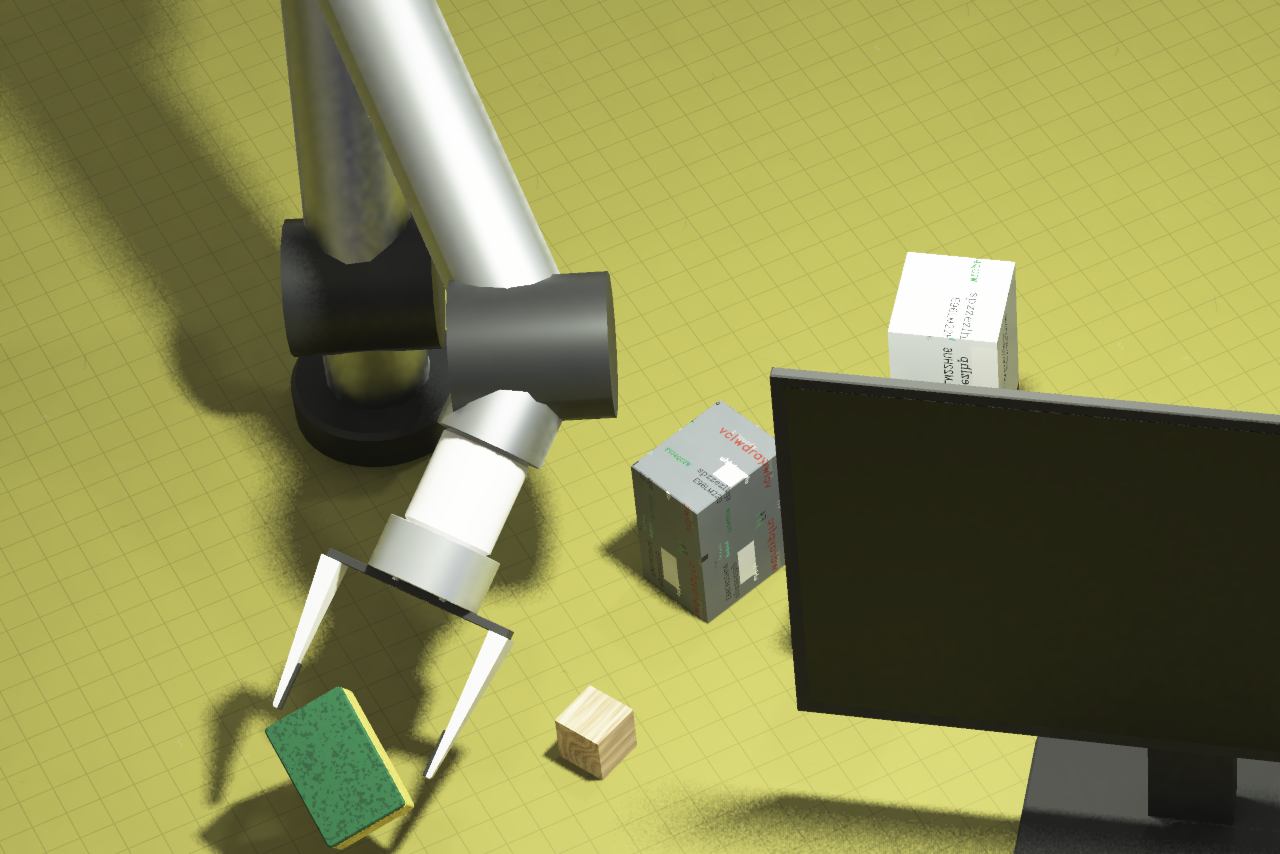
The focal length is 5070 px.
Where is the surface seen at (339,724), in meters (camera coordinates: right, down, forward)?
(-0.196, 0.194, 3.300)

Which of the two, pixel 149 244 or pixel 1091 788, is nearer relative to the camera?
pixel 1091 788

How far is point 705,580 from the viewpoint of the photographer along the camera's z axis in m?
3.44

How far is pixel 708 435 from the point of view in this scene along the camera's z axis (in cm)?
344.2

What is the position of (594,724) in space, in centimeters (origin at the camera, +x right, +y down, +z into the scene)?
(-3.0, 19.8, 337.3)

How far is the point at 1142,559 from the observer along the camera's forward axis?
10.242 feet

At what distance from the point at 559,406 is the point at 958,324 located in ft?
0.92

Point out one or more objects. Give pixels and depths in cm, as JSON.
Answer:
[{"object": "cube", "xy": [596, 732], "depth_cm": 336.8}]

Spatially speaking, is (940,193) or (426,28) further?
(940,193)

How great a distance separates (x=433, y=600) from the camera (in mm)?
3312

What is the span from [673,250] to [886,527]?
2.050ft

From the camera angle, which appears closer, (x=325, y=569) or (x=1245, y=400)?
(x=325, y=569)

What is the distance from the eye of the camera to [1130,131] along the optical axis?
377.8 centimetres

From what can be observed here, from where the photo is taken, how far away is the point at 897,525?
123.80 inches

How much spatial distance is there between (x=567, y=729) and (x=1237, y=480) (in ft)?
1.79

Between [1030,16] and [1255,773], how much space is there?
771 millimetres

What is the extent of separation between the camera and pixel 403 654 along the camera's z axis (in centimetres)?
347.8

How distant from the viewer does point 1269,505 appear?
306.3 cm
